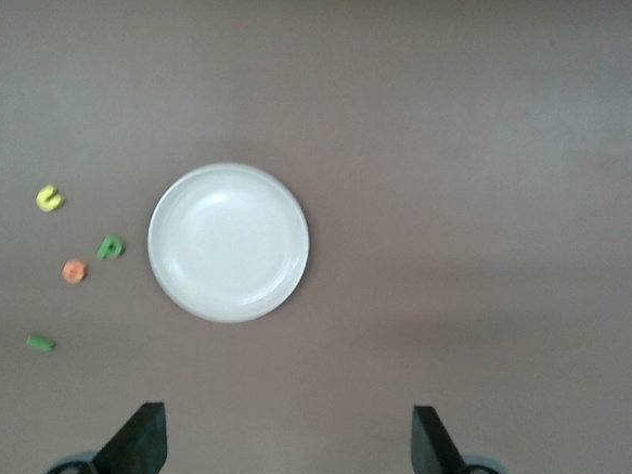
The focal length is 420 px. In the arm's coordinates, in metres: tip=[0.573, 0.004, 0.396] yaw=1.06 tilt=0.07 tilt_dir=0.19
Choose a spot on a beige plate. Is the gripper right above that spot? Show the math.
Beige plate: pixel (230, 243)
Where the gripper would land: (295, 258)
Gap right in the image ≈ -0.084 m
Gap up in the image ≈ 0.019 m
Image right, in the arm's axes = (cos(yaw), sin(yaw)) = (cos(1.06), sin(1.06)) = (0.489, 0.872)
Image up, in the arm's axes = (-sin(yaw), cos(yaw)) = (-0.872, 0.489)
Move = gap right * image right + gap up * image up = -0.084 * (0.489, 0.872) + 0.019 * (-0.872, 0.489) = (-0.058, -0.064) m
Target = tip + move = (0.573, 0.004) + (-0.058, -0.064) = (0.515, -0.060) m
Length of the move = sqrt((-0.058)^2 + (-0.064)^2) = 0.086 m
Lined up (within 0.02 m)? 0.086 >= 0.02, so no
